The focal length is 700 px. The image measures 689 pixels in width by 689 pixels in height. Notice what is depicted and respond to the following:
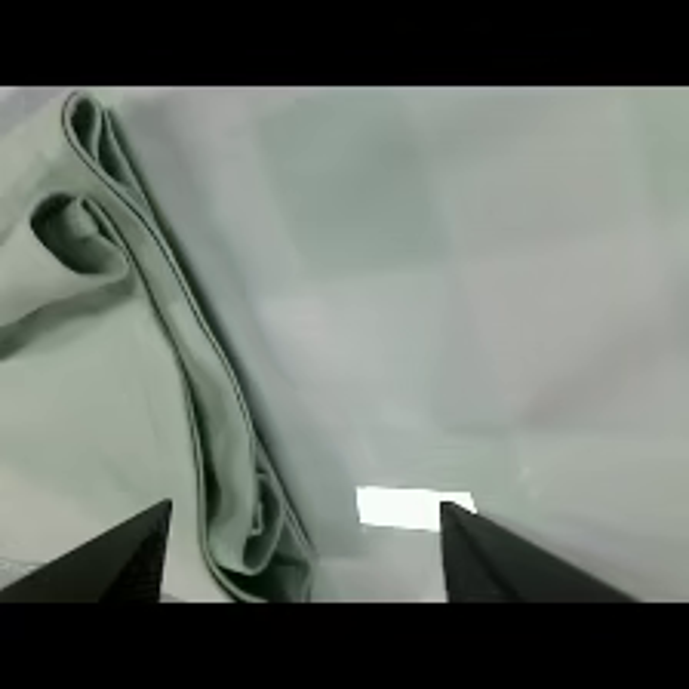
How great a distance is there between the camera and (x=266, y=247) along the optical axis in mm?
196

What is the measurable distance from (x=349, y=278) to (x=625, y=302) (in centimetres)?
6.8

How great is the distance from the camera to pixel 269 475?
238 millimetres

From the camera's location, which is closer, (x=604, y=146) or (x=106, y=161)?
(x=604, y=146)

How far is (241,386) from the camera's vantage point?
234 mm

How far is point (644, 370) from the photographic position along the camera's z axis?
15.3 centimetres

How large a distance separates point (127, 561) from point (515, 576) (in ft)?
0.275

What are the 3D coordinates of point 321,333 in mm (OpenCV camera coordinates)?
(6, -14, 201)

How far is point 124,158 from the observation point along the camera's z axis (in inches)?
7.99

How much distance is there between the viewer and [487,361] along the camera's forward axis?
0.174 meters

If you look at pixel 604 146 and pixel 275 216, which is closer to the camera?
pixel 604 146

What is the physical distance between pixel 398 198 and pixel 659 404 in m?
0.074

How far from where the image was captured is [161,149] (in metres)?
0.197

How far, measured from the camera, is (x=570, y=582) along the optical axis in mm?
140

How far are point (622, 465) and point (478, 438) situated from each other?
0.118 feet

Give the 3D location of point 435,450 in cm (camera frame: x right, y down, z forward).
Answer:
(3.9, 1.9, 20.0)

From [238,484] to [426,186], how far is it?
0.120 metres

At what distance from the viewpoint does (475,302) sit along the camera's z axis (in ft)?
0.550

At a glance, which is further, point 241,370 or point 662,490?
point 241,370

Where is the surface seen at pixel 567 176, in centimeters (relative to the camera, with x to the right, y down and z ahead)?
(5.3, -4.1, 14.0)
